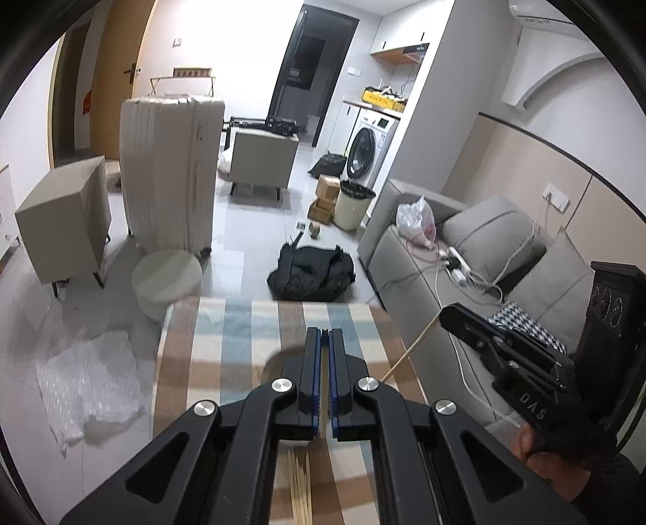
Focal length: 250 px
| the spot at column 347, row 375 vs the spot at column 139, row 319 closest | The spot at column 347, row 375. |
| measured distance the checked tablecloth @ column 226, row 331 to the spot at column 221, row 113 | 74.2 cm. |
| depth reading for the checked tablecloth @ column 226, row 331 | 49.7 cm. |
| depth to the spot at column 490, row 250 | 92.6 cm. |
| the spot at column 375, row 138 depth from viewpoint | 164.3 cm. |
| the spot at column 221, row 113 range from camera | 69.7 cm. |
| spatial distance the spot at column 375, row 138 to the spot at column 282, row 217 | 93.1 cm. |
| the spot at column 369, row 467 depth | 35.7 cm. |
